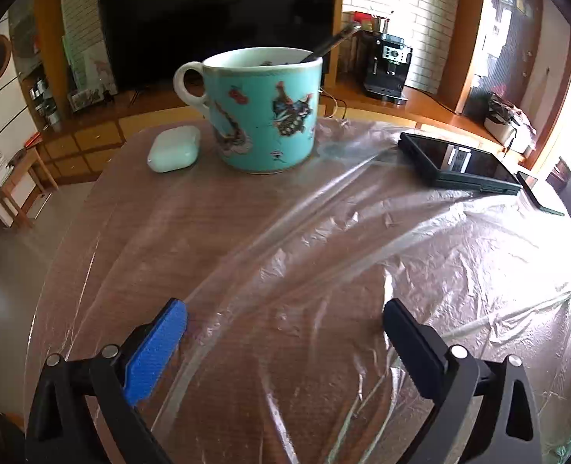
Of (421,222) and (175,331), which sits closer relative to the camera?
(175,331)

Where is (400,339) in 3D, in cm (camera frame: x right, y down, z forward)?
(4.9, 4.5, 8.5)

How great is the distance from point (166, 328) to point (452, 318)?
0.489 ft

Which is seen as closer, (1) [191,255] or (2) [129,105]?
(1) [191,255]

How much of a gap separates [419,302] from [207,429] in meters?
0.126

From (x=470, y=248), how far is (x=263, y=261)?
0.148 meters

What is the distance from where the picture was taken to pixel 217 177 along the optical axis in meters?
0.167

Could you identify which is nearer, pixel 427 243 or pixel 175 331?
pixel 175 331

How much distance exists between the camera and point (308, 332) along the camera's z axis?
0.105 metres

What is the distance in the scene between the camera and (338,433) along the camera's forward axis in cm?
7.5

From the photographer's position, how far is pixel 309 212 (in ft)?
0.485

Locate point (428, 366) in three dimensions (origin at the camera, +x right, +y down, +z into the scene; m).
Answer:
(0.050, 0.046, 0.061)

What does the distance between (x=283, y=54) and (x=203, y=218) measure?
5.83 inches

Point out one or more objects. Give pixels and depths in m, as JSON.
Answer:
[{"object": "white earbud case", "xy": [174, 148], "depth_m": 0.167}, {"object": "turquoise mug", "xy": [263, 113], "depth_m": 0.132}, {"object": "brown wooden table", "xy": [139, 217], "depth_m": 0.144}, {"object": "dark tablet", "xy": [460, 165], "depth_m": 0.170}]

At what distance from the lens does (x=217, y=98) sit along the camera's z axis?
0.129 meters

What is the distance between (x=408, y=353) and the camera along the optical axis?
0.076 meters

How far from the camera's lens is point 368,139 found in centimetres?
20.3

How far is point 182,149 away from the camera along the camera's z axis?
6.61 inches
